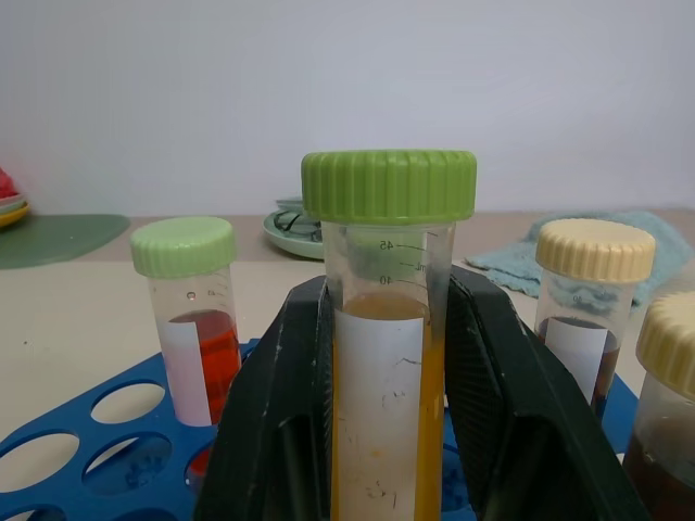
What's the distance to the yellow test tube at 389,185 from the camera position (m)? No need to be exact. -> 0.07 meters, roughly.
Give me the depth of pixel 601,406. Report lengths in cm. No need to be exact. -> That's 15 centimeters.
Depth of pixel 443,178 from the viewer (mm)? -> Around 71 millimeters.
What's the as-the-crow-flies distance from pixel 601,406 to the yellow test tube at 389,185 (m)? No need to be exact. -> 0.13 meters
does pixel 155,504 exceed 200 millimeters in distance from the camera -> No.
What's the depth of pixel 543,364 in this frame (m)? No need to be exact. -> About 0.06 meters.
